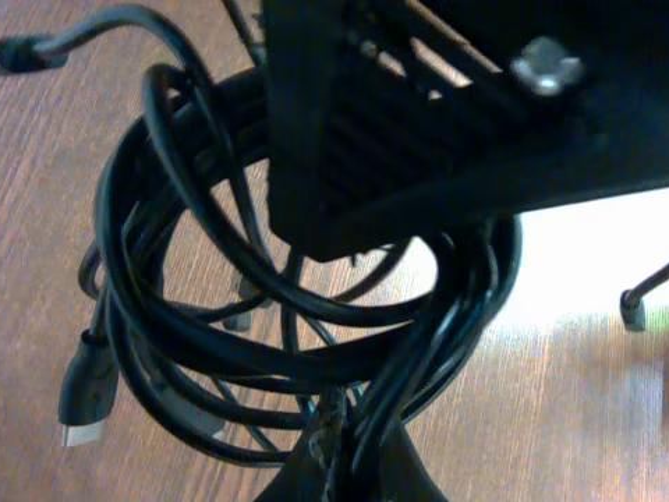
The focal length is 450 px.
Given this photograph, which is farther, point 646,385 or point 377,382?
point 646,385

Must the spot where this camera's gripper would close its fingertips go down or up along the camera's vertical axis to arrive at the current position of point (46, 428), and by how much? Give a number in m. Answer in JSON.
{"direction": "down", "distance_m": 0.062}

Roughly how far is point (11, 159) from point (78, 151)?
36 millimetres

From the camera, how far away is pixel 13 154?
28.2 cm

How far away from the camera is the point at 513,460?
0.289m

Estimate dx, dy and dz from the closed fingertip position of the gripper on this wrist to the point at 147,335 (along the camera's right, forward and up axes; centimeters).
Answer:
(-4.6, 0.5, 1.6)

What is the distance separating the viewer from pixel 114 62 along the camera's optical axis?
0.305 meters

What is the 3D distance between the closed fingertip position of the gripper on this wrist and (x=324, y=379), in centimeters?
1.0

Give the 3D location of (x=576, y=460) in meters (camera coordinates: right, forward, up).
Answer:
(0.165, 0.296, -0.143)

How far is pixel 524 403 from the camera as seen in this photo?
11.78 inches

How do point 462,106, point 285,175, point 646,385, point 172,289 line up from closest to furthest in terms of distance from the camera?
1. point 462,106
2. point 285,175
3. point 172,289
4. point 646,385

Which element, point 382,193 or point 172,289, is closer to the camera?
point 382,193

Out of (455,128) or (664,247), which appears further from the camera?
(664,247)

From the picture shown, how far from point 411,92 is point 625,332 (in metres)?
0.343

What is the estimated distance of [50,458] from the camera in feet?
0.821

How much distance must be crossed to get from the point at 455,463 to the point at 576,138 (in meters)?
0.282

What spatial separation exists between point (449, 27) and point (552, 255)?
315mm

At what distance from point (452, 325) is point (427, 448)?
226 mm

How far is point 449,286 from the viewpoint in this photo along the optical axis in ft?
0.293

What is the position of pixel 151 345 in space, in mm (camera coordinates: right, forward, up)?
(-40, 101, -21)

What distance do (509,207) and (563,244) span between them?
12.18 inches

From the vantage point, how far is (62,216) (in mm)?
278

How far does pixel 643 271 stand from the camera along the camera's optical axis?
33.8 cm

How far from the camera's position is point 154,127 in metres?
0.088

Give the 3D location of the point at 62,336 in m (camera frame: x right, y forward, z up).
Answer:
(-0.153, 0.264, -0.048)

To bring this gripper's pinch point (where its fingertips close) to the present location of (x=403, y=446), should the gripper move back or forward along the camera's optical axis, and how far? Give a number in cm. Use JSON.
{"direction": "back", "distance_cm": 2.7}

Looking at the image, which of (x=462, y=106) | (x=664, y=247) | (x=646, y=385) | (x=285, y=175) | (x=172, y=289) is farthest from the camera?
(x=664, y=247)
